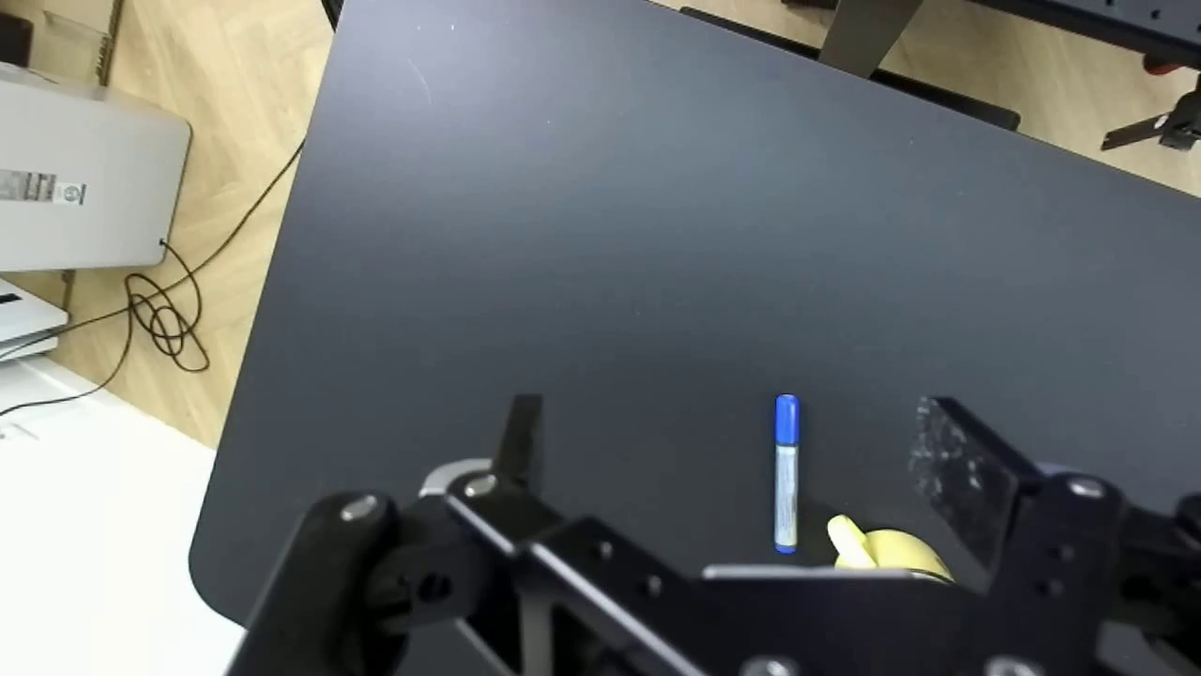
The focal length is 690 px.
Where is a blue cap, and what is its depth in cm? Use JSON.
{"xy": [785, 402], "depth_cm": 54.9}
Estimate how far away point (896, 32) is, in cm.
71.6
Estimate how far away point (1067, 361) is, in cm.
51.3
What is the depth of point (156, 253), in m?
1.532
